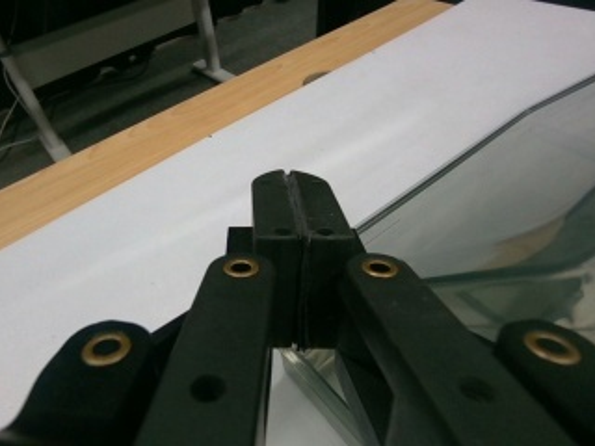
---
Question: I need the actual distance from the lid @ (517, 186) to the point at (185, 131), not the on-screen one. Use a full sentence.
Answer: Measured in 3D, the distance from the lid @ (517, 186) to the point at (185, 131) is 27.0 cm.

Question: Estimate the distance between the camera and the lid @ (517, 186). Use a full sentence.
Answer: The camera is separated from the lid @ (517, 186) by 26.7 cm.

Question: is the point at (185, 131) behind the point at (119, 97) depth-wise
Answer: no

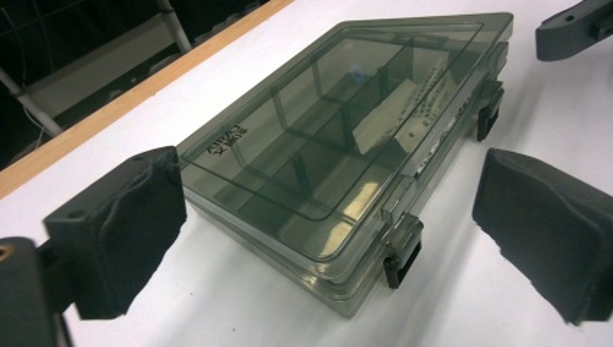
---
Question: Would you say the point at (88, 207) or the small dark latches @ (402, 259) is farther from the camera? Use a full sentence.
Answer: In terms of distance to the camera, between the point at (88, 207) and the small dark latches @ (402, 259) the larger belongs to the small dark latches @ (402, 259).

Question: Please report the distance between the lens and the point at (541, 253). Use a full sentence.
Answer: The distance between the lens and the point at (541, 253) is 7.0 cm.

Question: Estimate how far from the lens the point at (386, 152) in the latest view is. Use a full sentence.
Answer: The distance between the camera and the point at (386, 152) in the latest view comes out to 21.6 cm.

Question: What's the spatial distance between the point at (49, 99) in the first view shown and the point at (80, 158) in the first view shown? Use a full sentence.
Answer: The distance of the point at (49, 99) in the first view shown from the point at (80, 158) in the first view shown is about 166.6 cm.

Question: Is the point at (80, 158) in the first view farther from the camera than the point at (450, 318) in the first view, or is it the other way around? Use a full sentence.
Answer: Comparing the point at (450, 318) in the first view and the point at (80, 158) in the first view, the more distant object is the point at (80, 158) in the first view.

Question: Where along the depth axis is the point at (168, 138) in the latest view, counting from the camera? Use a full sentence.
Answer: Seen from the camera, the point at (168, 138) in the latest view lies at a depth of 28.5 cm.

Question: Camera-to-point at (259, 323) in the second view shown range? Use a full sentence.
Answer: The point at (259, 323) in the second view shown is at a depth of 15.5 cm.

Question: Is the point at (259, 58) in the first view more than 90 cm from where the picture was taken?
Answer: yes

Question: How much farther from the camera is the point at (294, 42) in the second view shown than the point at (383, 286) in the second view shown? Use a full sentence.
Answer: The depth of the point at (294, 42) in the second view shown exceeds that of the point at (383, 286) in the second view shown by 22.1 cm.

